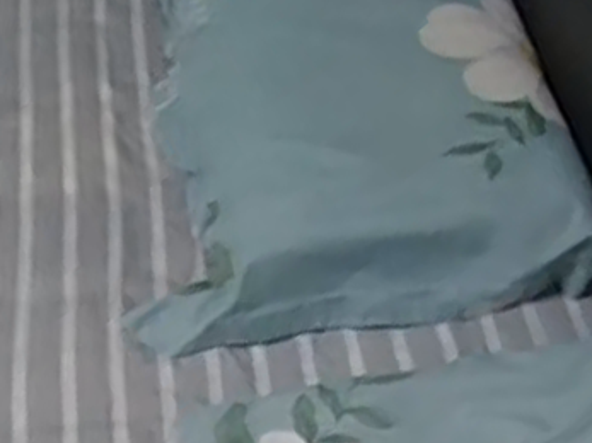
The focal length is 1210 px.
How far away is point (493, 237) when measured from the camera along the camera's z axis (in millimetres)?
1121

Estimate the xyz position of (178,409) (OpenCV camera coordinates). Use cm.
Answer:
(-10.5, 16.9, 108.2)

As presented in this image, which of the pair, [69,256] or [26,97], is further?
[26,97]

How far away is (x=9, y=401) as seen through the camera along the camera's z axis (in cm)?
108.5

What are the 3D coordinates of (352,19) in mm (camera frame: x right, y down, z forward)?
(60, -215, 1292)

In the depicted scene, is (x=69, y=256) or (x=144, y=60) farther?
(x=144, y=60)

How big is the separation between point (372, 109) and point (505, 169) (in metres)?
0.156

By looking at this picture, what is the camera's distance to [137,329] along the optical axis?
1.143 meters

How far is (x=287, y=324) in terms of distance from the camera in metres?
1.125

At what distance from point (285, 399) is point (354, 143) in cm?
33.4

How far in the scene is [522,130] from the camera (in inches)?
46.35

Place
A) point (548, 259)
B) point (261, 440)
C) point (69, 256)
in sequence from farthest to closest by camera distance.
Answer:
point (69, 256), point (548, 259), point (261, 440)

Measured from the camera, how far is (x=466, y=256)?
3.688 ft

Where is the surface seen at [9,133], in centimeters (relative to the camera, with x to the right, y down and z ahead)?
(-31.4, -9.6, 134.2)

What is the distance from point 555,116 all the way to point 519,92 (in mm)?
45

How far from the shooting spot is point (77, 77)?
55.29 inches

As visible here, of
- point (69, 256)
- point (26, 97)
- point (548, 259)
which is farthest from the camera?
point (26, 97)

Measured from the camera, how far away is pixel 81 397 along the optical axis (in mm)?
1088

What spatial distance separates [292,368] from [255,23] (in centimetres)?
39.1

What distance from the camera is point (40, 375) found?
1.108m

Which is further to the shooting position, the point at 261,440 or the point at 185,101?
the point at 185,101

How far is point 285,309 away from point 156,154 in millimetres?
275

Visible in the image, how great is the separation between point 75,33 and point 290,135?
0.362 metres
